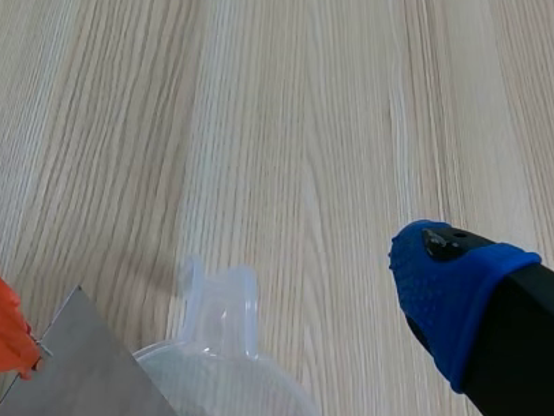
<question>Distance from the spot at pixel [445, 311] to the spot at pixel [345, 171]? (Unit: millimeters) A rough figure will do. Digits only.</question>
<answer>263</answer>
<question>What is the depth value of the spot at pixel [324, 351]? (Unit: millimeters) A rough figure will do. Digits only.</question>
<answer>299</answer>
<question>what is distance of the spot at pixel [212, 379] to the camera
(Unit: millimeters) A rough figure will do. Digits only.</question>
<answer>270</answer>
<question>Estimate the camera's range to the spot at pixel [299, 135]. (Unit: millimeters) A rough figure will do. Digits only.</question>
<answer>356</answer>
